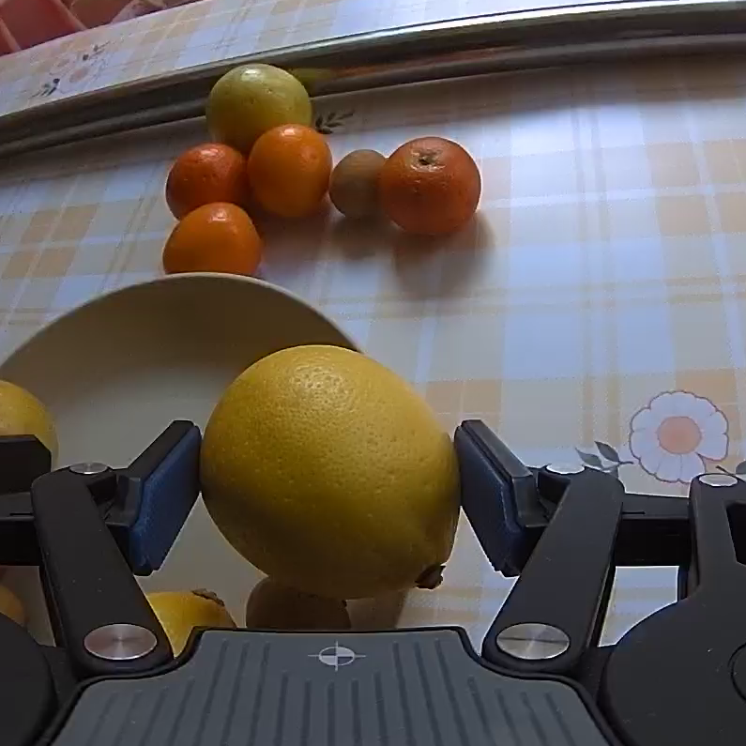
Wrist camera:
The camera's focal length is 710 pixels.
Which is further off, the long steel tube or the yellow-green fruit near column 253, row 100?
I'd go with the long steel tube.
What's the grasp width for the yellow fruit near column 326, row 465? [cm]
About 4.6 cm across.
